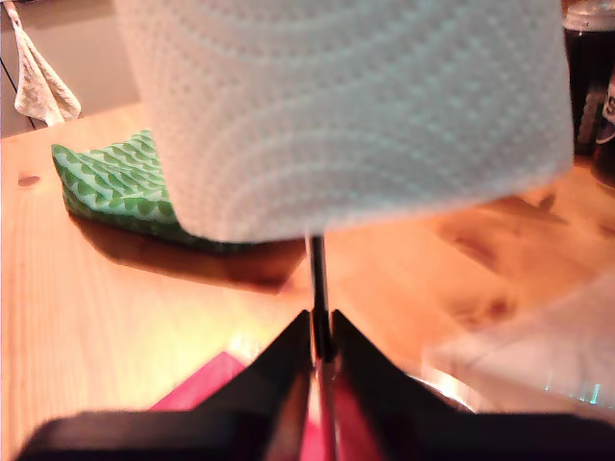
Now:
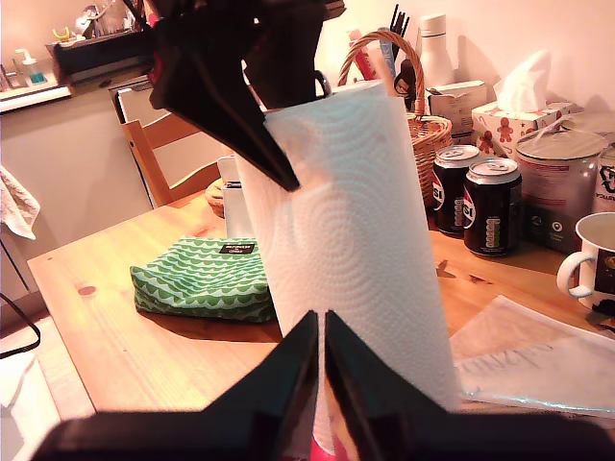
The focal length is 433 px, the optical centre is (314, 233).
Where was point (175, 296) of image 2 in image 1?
[99, 194]
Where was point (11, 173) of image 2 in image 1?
[52, 68]
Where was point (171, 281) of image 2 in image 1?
[104, 173]
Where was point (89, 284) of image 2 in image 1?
[36, 174]
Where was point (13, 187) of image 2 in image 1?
[54, 83]
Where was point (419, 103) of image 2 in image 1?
out of view
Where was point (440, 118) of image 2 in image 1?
out of view
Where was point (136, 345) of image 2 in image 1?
[40, 259]
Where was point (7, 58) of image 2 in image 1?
out of view
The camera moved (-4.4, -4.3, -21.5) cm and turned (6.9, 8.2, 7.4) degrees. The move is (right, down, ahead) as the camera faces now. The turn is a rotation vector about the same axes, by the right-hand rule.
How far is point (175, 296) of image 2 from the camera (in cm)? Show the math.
In image 1: (99, 194)
Lens distortion: small
With the camera's turn undone = (99, 194) rotated by (-6.9, -8.2, -7.4) degrees = (15, 280)
Parallax in x = 15 − 175 = -160 px
Pixels from centre = 15 − 314 = -299 px
Depth = (focal length × move right − pixels from centre × move ahead) / parallax = (433 × (-4.4) − (-299) × (-21.5)) / (-160) = (-1905.2 − 6428.5) / (-160) = -8333.7 / (-160) = 52.1 cm
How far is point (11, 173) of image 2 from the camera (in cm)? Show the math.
In image 1: (52, 68)
Lens distortion: small
With the camera's turn undone = (52, 68) rotated by (-6.9, -8.2, -7.4) degrees = (-48, 152)
Parallax in x = -48 − 11 = -59 px
Pixels from centre = -48 − 314 = -362 px
Depth = (focal length × move right − pixels from centre × move ahead) / parallax = (433 × (-4.4) − (-362) × (-21.5)) / (-59) = (-1905.2 − 7783) / (-59) = -9688.2 / (-59) = 164.2 cm
